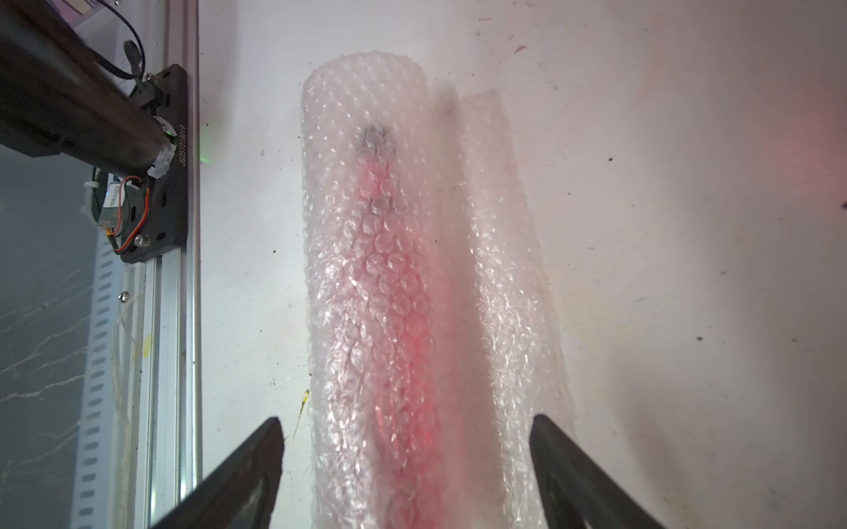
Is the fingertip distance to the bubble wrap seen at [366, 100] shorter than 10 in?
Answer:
yes
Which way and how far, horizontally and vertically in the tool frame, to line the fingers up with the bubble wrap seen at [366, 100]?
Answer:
left 1.1 in, up 3.6 in
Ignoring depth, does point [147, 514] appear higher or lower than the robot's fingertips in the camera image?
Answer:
lower
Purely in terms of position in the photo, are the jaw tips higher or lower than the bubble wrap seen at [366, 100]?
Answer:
lower
